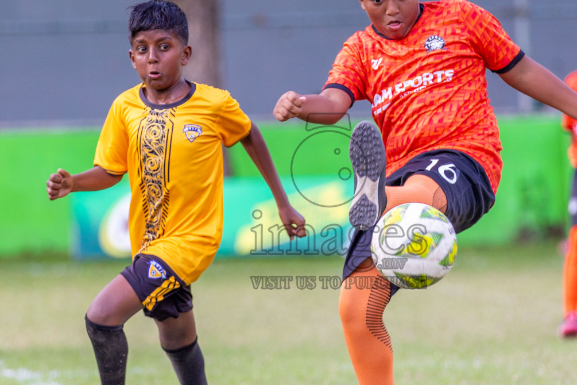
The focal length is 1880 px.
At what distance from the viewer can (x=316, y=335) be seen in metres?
14.6

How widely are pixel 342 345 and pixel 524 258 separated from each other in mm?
9283

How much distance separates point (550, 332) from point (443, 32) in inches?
275

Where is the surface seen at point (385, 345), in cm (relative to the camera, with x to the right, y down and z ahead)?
(36, 56, 691)

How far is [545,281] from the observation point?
758 inches

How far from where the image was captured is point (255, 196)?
21893 millimetres

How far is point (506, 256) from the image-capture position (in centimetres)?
2290

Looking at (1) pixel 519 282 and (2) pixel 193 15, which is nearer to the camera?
(1) pixel 519 282

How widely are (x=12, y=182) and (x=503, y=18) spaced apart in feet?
26.9

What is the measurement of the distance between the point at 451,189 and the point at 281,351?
21.5ft

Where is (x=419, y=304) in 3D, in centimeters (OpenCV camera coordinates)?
(119, 102, 1705)

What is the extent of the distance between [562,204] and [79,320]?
374 inches

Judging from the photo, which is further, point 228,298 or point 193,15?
point 193,15

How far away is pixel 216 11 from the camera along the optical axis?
81.1 ft

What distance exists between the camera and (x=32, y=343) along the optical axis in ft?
46.4

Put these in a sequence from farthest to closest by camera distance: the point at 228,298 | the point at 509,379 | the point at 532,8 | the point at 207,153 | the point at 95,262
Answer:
the point at 532,8, the point at 95,262, the point at 228,298, the point at 509,379, the point at 207,153

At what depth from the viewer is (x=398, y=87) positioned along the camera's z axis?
23.7 feet

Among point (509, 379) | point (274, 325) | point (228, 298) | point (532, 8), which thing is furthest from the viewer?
point (532, 8)

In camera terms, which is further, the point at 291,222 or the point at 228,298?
the point at 228,298

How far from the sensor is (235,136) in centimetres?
779

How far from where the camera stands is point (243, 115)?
25.5 ft

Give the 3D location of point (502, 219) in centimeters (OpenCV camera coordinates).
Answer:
(274, 35, 2407)

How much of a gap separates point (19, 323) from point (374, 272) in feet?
31.2
